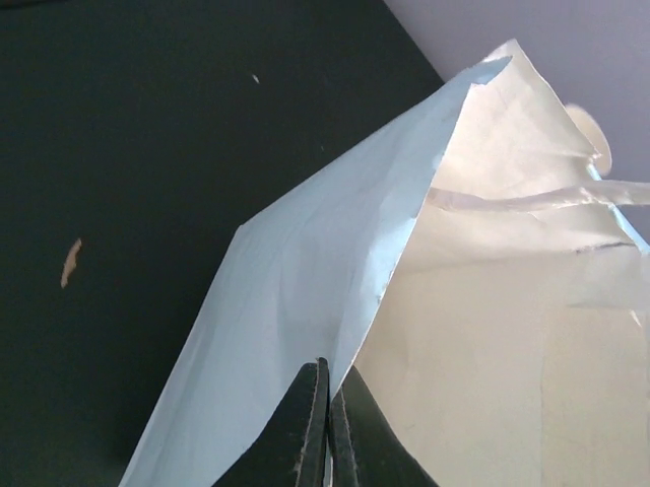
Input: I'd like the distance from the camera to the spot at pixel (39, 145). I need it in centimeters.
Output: 33.5
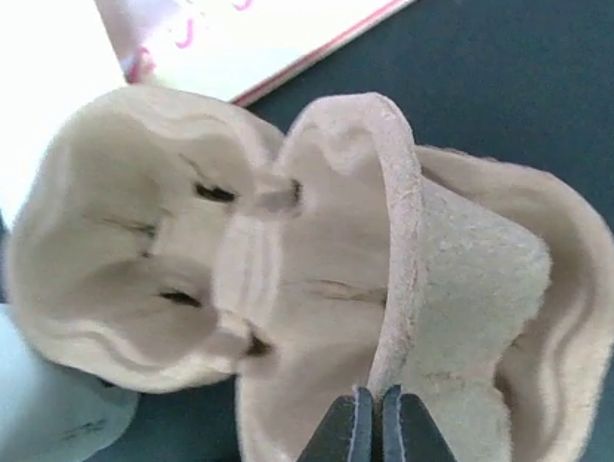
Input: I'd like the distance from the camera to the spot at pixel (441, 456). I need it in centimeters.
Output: 6.8
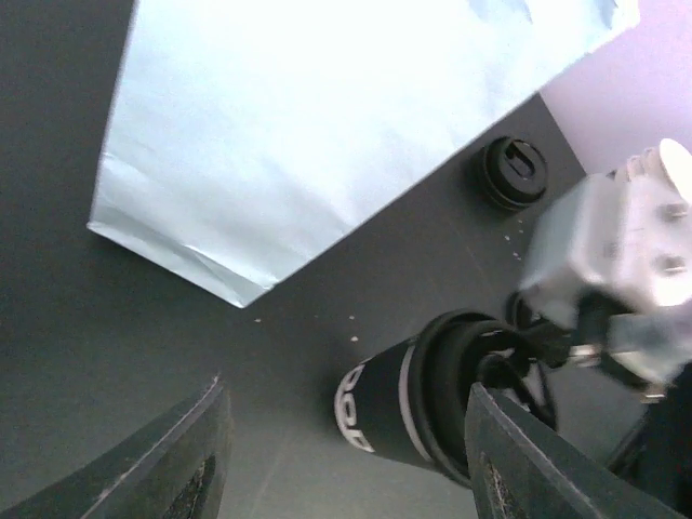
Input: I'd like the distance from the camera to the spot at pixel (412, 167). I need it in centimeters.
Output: 15.5
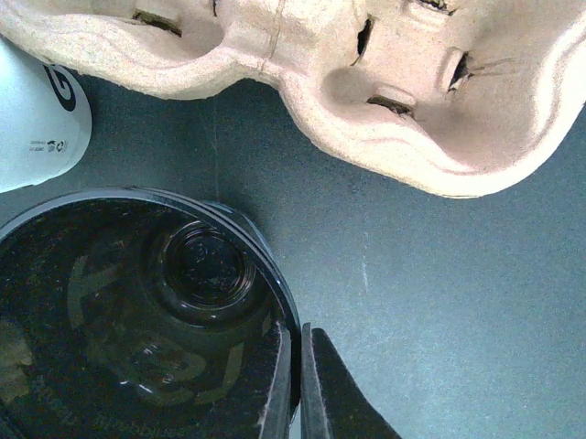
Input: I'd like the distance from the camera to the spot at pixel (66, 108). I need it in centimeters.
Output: 15.0
